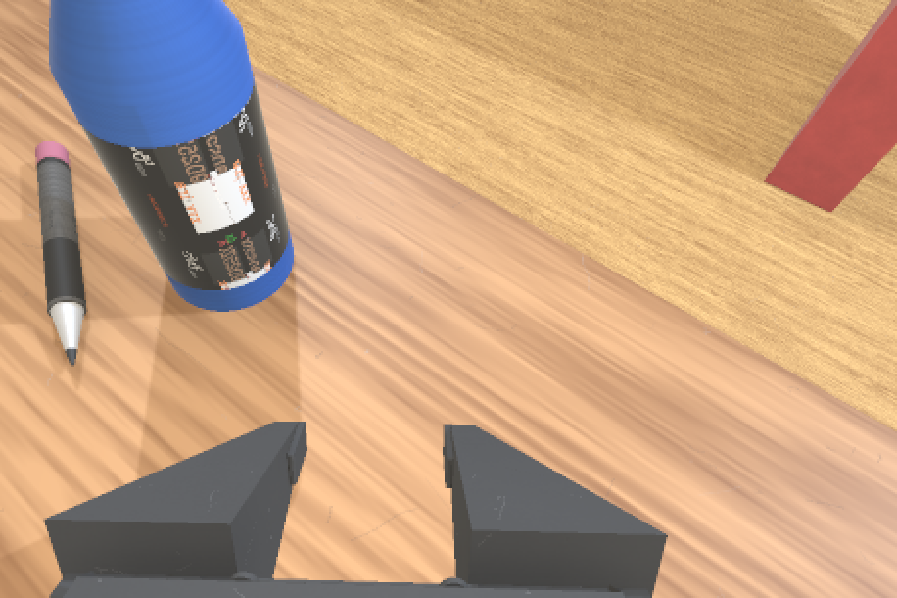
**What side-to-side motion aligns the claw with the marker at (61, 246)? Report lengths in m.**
Left: 0.139 meters

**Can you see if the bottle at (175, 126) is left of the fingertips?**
Yes

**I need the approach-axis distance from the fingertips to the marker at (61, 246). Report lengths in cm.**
10.2 centimeters

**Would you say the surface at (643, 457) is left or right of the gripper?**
Right

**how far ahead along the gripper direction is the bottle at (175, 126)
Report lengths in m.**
0.042 meters

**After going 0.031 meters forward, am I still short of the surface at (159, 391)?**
Yes

